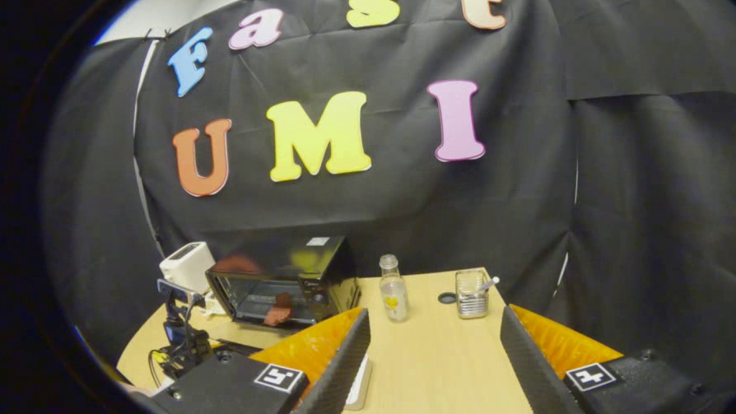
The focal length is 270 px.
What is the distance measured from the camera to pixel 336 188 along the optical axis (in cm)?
87.2

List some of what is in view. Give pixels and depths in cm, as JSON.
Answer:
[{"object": "food", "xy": [279, 312], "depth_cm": 61.4}, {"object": "oven", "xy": [314, 258], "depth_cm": 59.5}]

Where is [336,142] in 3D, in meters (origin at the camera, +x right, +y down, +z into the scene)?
(-0.110, -0.236, 0.841)

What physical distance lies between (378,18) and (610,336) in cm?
149.0

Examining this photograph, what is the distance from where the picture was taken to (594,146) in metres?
0.586

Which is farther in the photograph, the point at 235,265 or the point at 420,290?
the point at 420,290

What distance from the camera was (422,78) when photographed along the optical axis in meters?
0.751

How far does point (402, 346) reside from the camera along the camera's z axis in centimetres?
49.1

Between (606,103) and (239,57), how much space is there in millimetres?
1289

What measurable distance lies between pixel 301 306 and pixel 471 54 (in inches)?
40.27

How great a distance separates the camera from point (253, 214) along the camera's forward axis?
36.31 inches

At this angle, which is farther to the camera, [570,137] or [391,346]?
[570,137]

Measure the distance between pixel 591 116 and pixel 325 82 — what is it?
0.895 m

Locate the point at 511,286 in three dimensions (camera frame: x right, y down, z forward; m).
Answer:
(0.541, 0.354, 0.867)

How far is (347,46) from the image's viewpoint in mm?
755

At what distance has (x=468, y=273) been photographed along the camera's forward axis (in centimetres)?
60.8

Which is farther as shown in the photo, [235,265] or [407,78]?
[407,78]

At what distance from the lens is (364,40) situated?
0.742 m
